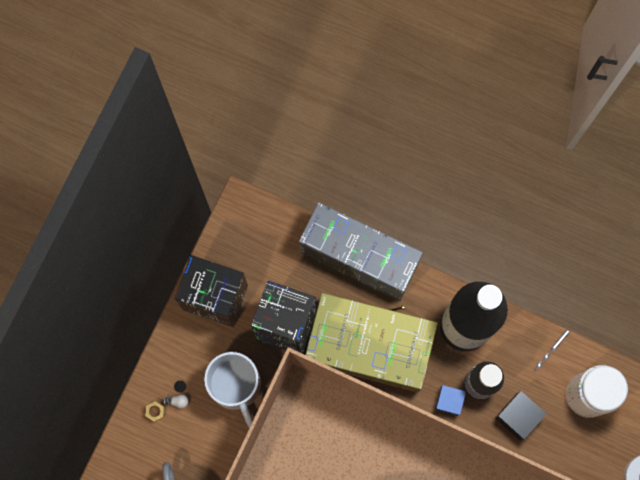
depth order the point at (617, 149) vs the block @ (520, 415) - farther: the point at (617, 149)
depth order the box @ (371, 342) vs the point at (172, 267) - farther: the point at (172, 267)
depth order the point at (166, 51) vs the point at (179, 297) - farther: the point at (166, 51)
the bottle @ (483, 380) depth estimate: 6.1 ft
